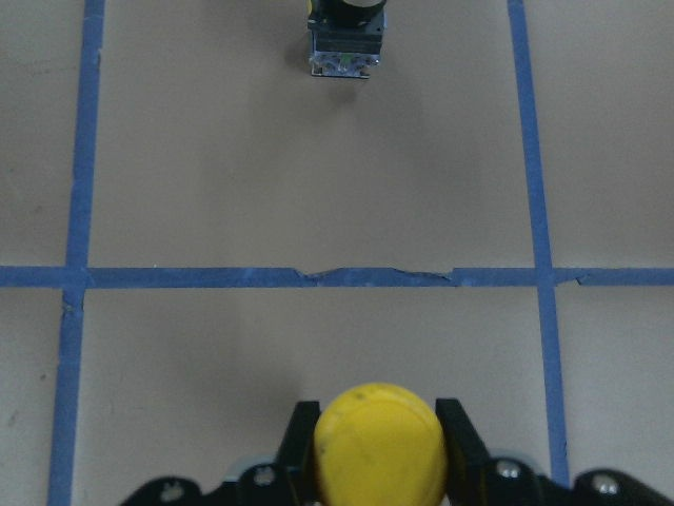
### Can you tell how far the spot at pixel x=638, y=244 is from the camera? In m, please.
0.271

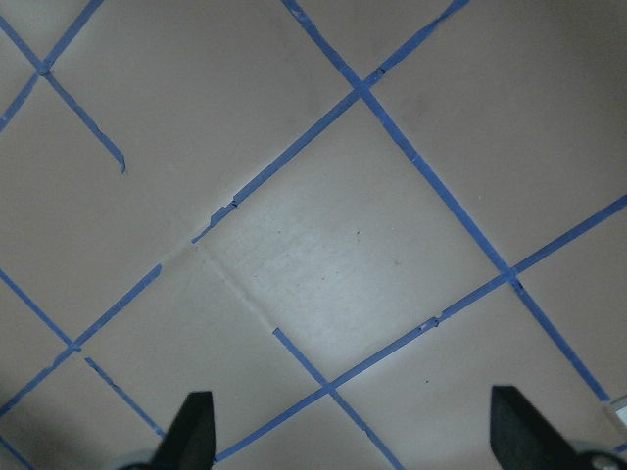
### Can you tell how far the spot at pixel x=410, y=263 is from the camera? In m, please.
0.483

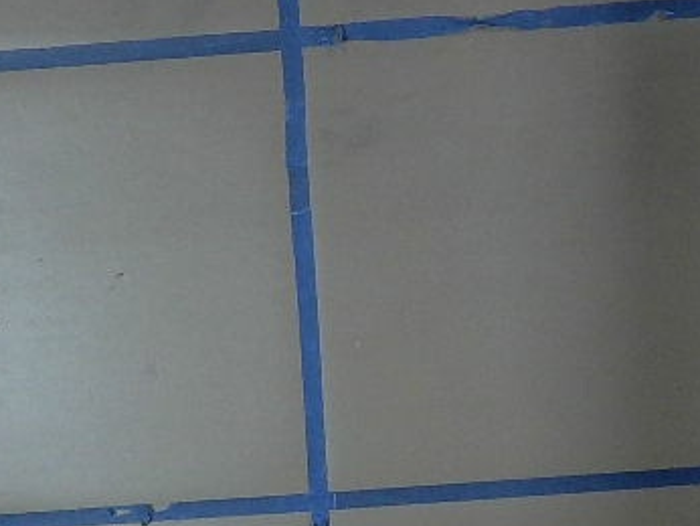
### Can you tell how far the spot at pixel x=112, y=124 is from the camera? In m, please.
0.455

